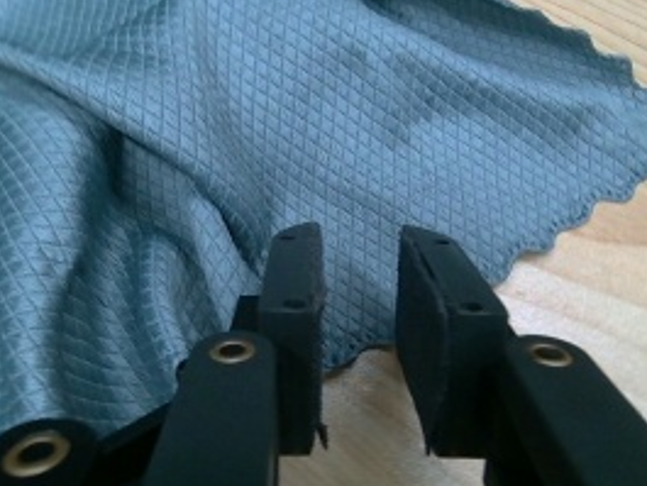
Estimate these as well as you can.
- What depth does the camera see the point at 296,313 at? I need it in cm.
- Roughly 7.1 cm.
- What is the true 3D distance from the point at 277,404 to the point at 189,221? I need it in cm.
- Roughly 5.2 cm.
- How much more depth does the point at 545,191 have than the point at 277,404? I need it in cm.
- Roughly 6.4 cm.
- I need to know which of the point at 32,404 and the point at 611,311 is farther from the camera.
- The point at 611,311.
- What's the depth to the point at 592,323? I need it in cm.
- Roughly 11.5 cm.
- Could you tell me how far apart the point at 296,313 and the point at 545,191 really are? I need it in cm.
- Roughly 8.1 cm.
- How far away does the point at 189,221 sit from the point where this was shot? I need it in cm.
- Roughly 10.3 cm.
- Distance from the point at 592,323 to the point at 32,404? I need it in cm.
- Roughly 10.9 cm.
